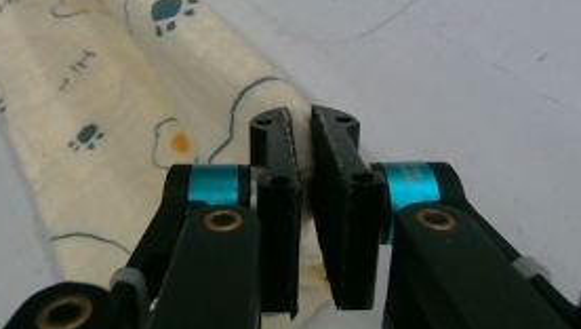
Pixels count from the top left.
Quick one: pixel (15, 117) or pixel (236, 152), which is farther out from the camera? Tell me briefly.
pixel (15, 117)
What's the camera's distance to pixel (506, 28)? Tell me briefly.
About 17.5cm.
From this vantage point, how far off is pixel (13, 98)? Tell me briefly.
Estimated at 21.3cm.
